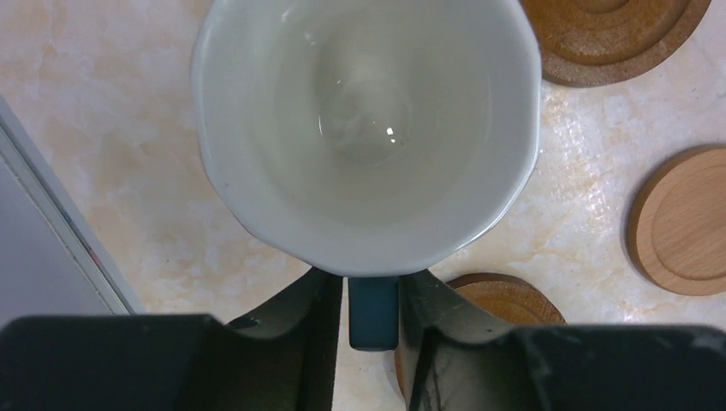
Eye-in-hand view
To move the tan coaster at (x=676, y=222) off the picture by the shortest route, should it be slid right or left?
right
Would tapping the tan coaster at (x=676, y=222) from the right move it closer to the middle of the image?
yes
